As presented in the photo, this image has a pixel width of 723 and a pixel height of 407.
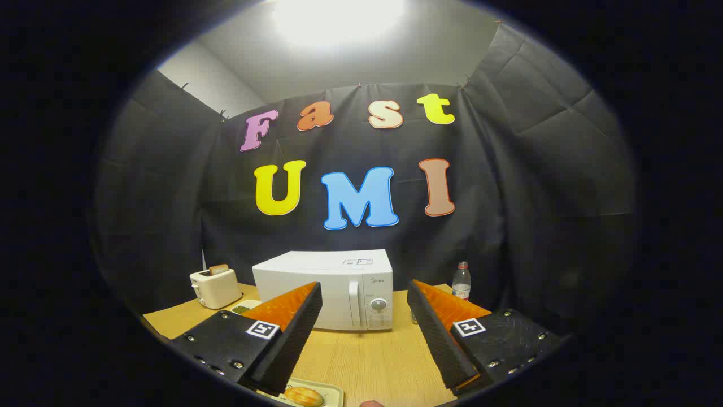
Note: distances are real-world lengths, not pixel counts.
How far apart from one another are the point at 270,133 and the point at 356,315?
1142mm

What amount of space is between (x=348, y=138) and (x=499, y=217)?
86.9 centimetres

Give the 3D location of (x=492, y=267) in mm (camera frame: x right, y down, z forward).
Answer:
(603, 311, 695)

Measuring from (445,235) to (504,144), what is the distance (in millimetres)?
613

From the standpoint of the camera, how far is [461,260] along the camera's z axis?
2.459ft

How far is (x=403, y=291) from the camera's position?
2.389 feet

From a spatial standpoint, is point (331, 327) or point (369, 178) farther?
point (369, 178)

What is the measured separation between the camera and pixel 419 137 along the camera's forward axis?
83.8 cm

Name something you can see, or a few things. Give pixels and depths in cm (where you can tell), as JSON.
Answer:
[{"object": "small dish", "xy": [244, 308]}, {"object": "round knob", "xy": [378, 305], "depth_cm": 40.9}, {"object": "microwave", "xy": [327, 288], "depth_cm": 42.1}, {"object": "tabletop", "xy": [367, 361]}, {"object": "cream toaster", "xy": [216, 287]}, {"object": "pale tray", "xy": [330, 390]}]

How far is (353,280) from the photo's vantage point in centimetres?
41.9

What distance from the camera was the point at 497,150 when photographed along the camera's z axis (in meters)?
0.71

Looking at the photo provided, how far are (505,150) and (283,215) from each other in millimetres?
1175

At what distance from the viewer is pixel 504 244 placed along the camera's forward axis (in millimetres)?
683

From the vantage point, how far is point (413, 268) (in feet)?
2.58

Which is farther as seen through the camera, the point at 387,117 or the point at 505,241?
the point at 387,117

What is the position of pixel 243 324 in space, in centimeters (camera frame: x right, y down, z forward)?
(-6.4, 6.8, 6.1)

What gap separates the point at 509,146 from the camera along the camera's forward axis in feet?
2.12
